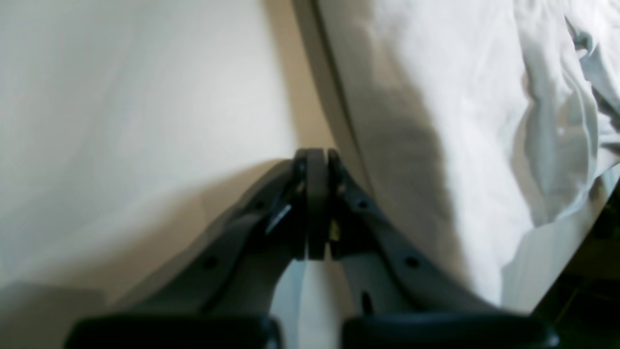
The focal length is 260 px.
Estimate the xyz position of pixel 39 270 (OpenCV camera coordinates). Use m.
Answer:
(-0.090, 0.031, 0.084)

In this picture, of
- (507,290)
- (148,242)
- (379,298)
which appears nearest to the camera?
(379,298)

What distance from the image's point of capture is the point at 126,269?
9.5 centimetres

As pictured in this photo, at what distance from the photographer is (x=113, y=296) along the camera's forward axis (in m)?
0.094

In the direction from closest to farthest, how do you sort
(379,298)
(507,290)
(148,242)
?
(379,298)
(148,242)
(507,290)

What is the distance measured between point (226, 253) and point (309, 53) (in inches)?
4.12

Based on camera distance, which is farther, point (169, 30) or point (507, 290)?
point (507, 290)

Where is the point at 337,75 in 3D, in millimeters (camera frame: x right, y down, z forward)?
(12, -53, 136)

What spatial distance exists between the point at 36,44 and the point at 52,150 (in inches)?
1.39

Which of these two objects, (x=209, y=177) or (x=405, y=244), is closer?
(x=405, y=244)

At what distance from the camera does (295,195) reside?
96mm

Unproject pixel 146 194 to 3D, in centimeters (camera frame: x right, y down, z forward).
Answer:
(-6.3, 0.6, 9.7)

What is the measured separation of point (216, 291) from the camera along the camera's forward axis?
57 millimetres

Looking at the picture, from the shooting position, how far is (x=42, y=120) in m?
0.085

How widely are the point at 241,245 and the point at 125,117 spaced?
68mm

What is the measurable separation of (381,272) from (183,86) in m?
0.099

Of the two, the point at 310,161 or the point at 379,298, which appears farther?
the point at 310,161

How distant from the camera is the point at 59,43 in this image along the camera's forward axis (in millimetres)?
87

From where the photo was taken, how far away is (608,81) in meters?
0.259

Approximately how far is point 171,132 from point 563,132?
0.285m

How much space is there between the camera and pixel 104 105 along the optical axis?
0.092 metres

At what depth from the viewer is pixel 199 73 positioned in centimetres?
10.7

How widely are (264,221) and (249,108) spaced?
0.189 ft
